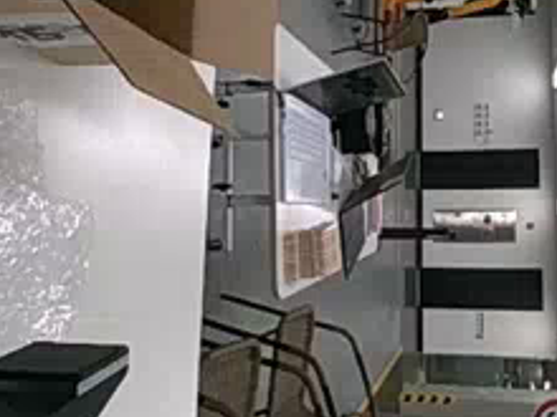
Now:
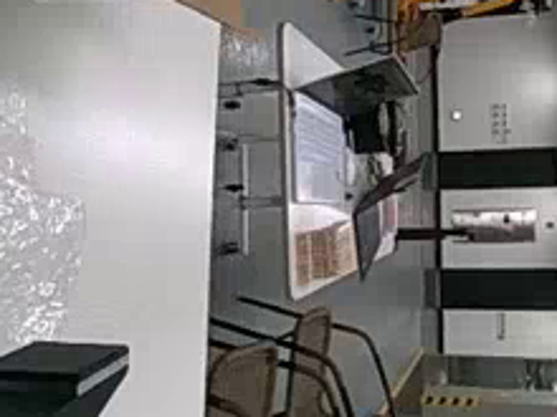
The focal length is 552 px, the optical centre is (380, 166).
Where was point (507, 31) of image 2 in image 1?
[492, 33]
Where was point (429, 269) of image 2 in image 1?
[409, 267]
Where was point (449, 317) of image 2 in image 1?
[428, 315]
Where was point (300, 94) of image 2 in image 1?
[289, 96]
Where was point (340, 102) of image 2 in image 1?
[328, 104]
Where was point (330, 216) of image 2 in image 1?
[317, 215]
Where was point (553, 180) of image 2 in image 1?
[534, 181]
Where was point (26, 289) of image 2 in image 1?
[37, 292]
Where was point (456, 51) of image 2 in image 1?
[442, 52]
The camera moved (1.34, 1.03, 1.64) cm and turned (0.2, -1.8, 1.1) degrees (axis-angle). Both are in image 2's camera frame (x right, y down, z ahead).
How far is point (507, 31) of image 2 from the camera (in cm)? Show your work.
In image 1: (492, 33)
Lens distortion: small
With the camera's turn undone = (492, 33) rotated by (-0.2, 1.8, -1.1) degrees = (507, 32)
Disparity in y = 32 - 31 = 1 px, too small to triangulate
Depth ≈ 982.1 cm
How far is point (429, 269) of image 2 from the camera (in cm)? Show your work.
In image 1: (409, 267)
Lens distortion: small
With the camera's turn undone = (409, 267) rotated by (-0.2, 1.8, -1.1) degrees = (428, 268)
Disparity in x = 428 - 429 = -1 px, too small to triangulate
Depth ≈ 976.7 cm
